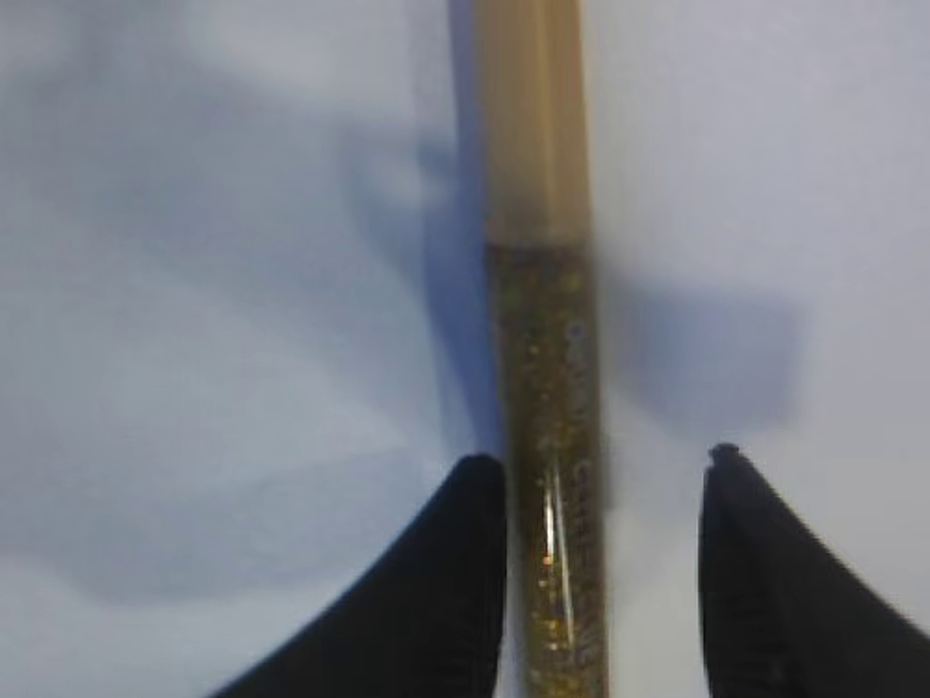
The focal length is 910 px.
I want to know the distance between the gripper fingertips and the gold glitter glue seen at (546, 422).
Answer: ~1.5 centimeters.
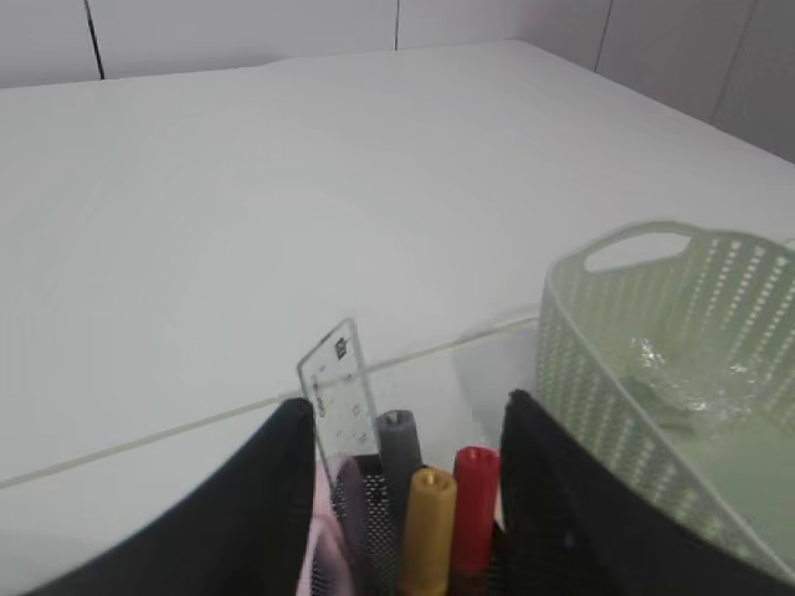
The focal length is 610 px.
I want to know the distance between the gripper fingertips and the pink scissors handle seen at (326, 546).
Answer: ~6.0 centimeters.
